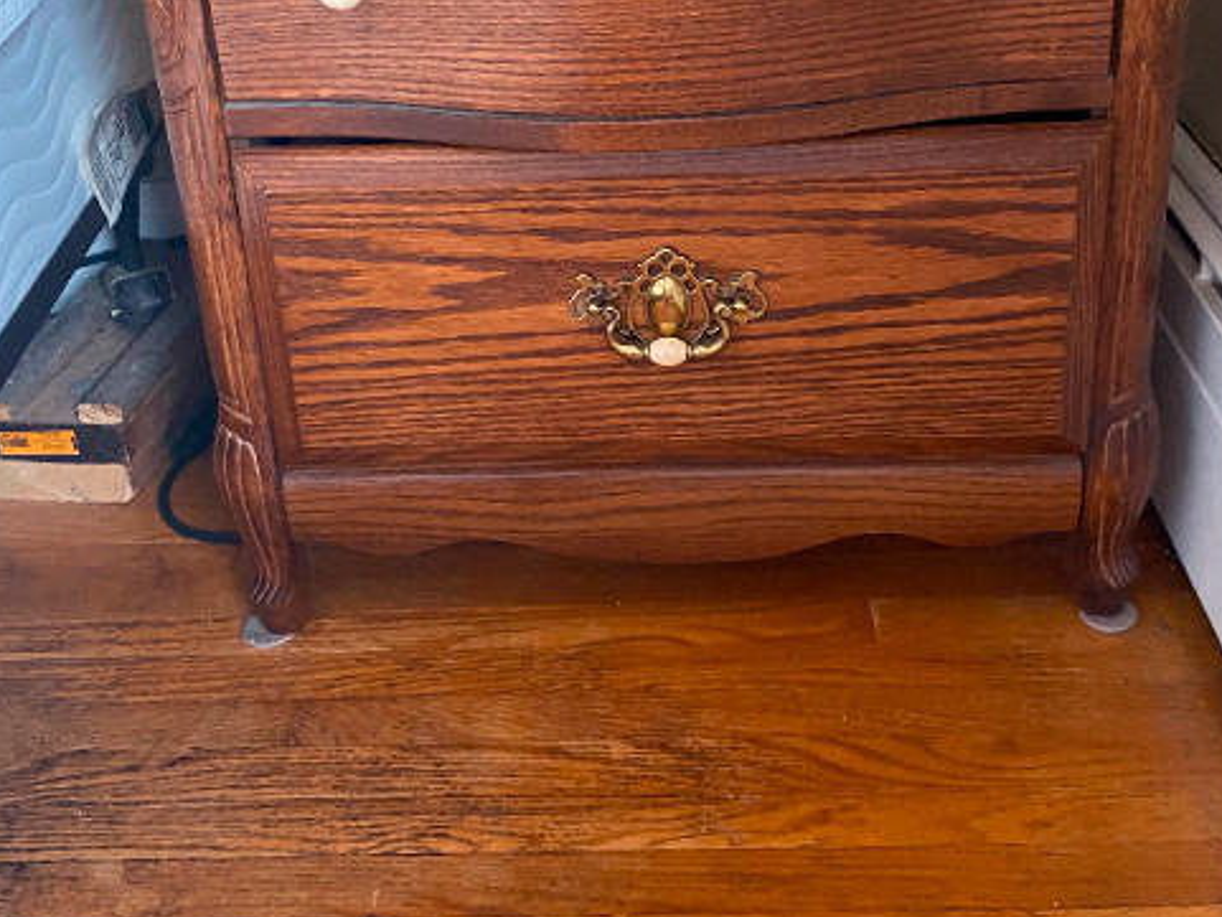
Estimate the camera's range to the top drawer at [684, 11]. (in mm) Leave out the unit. 1059
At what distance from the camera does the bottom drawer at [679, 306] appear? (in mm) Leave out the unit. 1136
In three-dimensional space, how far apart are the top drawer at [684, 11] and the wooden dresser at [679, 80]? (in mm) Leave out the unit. 39
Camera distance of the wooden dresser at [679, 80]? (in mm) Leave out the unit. 1075
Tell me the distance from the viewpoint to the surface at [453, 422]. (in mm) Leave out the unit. 1180
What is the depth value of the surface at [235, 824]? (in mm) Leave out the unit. 1131
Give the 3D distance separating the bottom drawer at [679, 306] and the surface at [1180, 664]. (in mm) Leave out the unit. 382
